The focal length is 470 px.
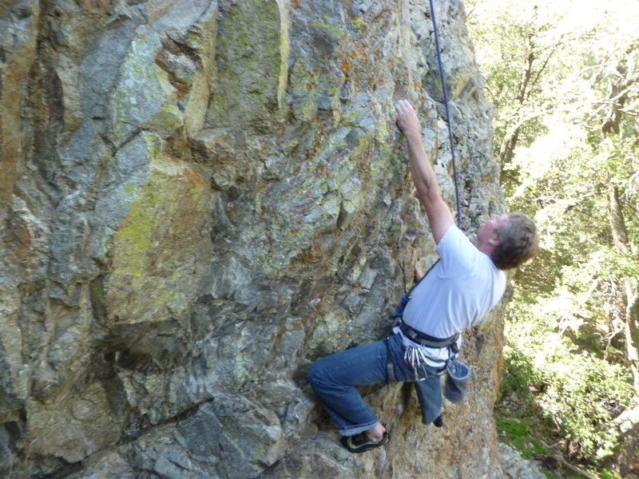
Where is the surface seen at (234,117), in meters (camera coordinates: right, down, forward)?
(-0.62, -0.88, 3.42)

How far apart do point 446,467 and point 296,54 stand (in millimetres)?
4504

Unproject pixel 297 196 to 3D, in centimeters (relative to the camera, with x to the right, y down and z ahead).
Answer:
(-17, -33, 365)

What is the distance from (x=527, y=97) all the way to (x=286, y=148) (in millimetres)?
13247

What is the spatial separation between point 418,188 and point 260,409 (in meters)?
2.06

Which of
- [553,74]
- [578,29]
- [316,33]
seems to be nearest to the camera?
[316,33]

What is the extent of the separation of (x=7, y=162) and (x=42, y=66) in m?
0.61

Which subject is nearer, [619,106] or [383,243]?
[383,243]

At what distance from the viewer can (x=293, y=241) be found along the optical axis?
3.65 m

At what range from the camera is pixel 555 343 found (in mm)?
10141

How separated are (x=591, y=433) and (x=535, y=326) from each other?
7.88 feet

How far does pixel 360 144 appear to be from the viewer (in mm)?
3818

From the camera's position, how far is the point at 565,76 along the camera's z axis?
14.8 meters

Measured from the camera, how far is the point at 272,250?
3623mm

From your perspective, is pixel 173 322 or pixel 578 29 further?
pixel 578 29

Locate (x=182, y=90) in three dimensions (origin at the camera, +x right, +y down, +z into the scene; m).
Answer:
(-0.91, -0.99, 3.12)

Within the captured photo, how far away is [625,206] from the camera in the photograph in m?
12.4

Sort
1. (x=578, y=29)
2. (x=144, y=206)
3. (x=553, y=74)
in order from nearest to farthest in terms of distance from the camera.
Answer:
(x=144, y=206) < (x=578, y=29) < (x=553, y=74)

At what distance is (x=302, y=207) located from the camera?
3.65m

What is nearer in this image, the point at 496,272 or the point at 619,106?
the point at 496,272

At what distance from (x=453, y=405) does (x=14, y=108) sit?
4908 millimetres

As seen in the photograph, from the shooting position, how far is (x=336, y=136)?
376 centimetres

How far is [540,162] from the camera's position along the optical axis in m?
10.5
